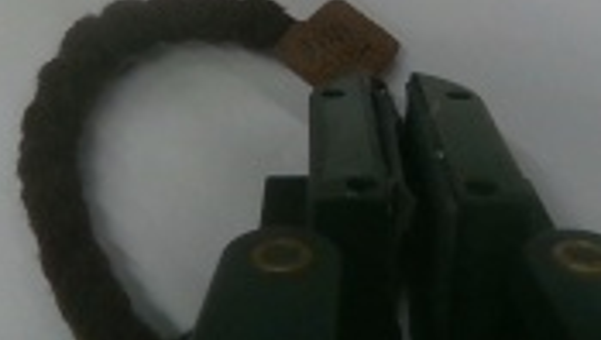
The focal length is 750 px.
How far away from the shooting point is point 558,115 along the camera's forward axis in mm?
121

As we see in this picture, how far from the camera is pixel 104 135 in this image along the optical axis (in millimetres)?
121

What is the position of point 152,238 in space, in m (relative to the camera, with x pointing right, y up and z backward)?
(-0.022, -0.010, -0.116)

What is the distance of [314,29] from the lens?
0.392 feet

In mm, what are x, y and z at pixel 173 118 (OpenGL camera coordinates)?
(-21, 9, -121)

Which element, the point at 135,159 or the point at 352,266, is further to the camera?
the point at 135,159

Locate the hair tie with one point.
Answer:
(104, 115)

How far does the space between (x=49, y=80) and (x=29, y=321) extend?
3.8cm

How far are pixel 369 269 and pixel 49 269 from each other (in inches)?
2.21

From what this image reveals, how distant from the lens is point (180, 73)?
0.124 metres

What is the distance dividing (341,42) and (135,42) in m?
0.036

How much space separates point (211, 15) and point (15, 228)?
4.6 centimetres

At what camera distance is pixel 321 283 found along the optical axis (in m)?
0.069

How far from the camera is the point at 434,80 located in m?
0.100

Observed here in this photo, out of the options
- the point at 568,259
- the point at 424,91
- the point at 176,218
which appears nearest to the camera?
the point at 568,259

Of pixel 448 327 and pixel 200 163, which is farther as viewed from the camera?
pixel 200 163

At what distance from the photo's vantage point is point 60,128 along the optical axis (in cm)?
12.0

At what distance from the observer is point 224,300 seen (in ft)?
0.218
